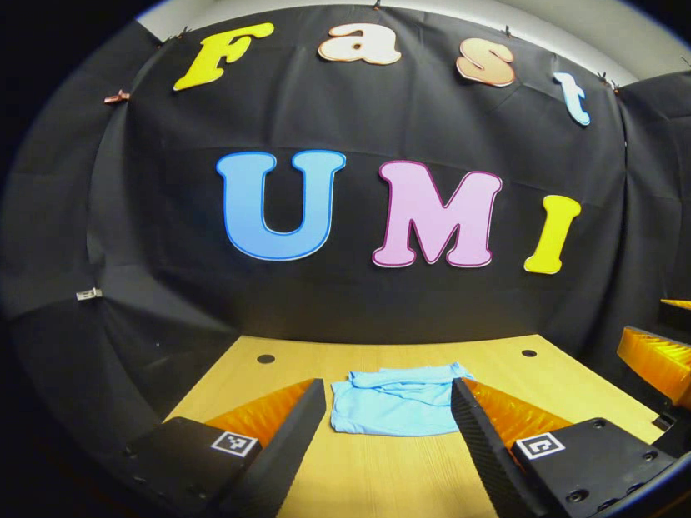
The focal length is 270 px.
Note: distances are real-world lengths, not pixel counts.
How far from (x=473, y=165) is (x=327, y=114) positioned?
1.386ft

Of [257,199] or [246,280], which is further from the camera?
[246,280]

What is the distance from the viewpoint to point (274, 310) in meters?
0.783

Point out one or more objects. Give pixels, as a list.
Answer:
- wooden counter (376, 483)

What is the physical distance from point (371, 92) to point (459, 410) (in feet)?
2.526

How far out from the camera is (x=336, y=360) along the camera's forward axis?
74.5 cm

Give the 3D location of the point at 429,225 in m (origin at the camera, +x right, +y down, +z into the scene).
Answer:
(0.219, -0.102, 0.682)

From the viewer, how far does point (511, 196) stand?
65.1 centimetres

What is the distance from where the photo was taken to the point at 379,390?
587 millimetres

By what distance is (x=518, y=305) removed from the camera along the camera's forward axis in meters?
0.748

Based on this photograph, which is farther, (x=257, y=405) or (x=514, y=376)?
(x=514, y=376)

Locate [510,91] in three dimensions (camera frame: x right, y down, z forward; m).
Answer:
(0.469, -0.606, 0.555)

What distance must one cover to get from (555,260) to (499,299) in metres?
0.252

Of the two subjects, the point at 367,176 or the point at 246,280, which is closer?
the point at 367,176

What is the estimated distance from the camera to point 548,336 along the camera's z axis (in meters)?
0.776

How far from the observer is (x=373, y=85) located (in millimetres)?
589

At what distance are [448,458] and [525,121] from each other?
1005mm

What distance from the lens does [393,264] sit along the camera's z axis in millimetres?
713
